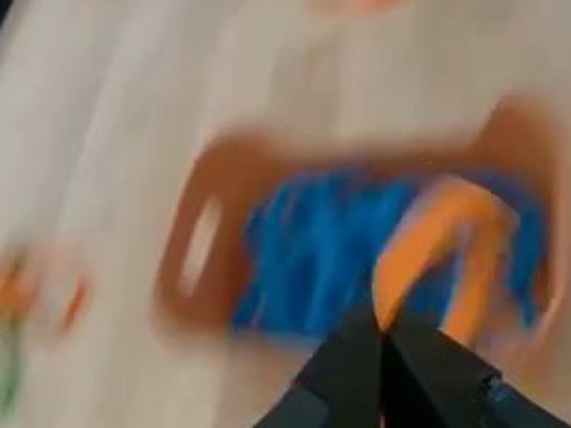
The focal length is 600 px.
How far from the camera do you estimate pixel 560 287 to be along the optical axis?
0.217 m

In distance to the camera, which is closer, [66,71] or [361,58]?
[361,58]

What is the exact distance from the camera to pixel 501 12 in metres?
0.314

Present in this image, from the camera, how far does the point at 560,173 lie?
0.199 m

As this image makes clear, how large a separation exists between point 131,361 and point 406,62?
0.213 meters

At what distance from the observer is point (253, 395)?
0.266 m

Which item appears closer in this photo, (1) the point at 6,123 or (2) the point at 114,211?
(2) the point at 114,211

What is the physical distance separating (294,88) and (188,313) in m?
0.161

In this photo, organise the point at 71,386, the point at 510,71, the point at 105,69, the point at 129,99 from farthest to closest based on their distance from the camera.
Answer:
1. the point at 105,69
2. the point at 129,99
3. the point at 71,386
4. the point at 510,71

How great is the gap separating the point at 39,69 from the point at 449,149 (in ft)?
1.240

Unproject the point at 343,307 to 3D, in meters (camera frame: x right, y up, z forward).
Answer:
(0.022, -0.036, 0.228)

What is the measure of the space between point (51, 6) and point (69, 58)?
0.292 feet

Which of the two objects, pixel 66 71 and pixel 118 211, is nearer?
pixel 118 211

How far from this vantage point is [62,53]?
1.624ft

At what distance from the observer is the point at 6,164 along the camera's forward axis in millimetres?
449

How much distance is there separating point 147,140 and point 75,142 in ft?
0.220

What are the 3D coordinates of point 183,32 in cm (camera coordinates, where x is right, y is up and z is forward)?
(-7.2, 12.8, 43.4)

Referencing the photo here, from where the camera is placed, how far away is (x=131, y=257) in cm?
34.5

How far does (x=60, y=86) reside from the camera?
470 millimetres

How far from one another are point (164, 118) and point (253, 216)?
0.150 metres

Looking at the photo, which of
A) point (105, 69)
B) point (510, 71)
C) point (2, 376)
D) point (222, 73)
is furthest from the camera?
point (105, 69)

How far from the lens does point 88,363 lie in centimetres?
31.8

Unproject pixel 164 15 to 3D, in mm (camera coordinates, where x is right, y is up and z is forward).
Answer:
(-89, 146, 455)
